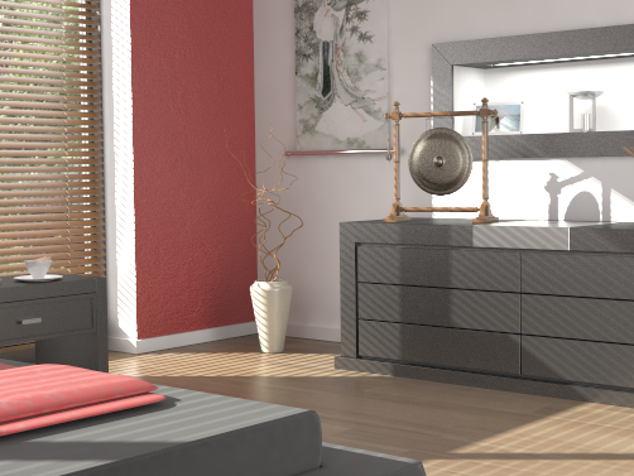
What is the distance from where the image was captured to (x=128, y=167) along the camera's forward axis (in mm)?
5091

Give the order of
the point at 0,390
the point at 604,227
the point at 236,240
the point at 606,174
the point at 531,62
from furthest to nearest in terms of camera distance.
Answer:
1. the point at 236,240
2. the point at 531,62
3. the point at 606,174
4. the point at 604,227
5. the point at 0,390

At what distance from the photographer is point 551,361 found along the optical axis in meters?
4.00

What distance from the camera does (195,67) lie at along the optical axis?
5.34 meters

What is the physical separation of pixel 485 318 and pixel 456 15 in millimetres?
1434

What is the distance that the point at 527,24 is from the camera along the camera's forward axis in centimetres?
462

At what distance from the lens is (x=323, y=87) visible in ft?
17.5

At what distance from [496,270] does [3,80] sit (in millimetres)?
2224

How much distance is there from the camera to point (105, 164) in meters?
5.19

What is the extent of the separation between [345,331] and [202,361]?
26.6 inches

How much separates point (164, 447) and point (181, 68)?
3428mm

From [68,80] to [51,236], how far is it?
2.31 feet

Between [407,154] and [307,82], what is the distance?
0.68 metres

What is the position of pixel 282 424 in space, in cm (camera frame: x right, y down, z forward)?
(-7, 38, 230)

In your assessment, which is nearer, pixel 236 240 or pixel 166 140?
pixel 166 140

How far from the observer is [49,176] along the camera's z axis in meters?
4.95

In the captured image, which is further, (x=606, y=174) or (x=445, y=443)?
(x=606, y=174)

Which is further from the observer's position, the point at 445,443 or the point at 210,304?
the point at 210,304

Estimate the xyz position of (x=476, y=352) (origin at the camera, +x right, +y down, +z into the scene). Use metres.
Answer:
(0.60, 0.43, 4.21)

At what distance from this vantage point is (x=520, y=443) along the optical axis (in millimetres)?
3322

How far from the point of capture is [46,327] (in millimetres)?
4090

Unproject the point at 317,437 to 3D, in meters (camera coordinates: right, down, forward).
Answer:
(0.00, 0.42, 2.38)

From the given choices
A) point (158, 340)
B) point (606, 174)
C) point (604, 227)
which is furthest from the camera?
point (158, 340)
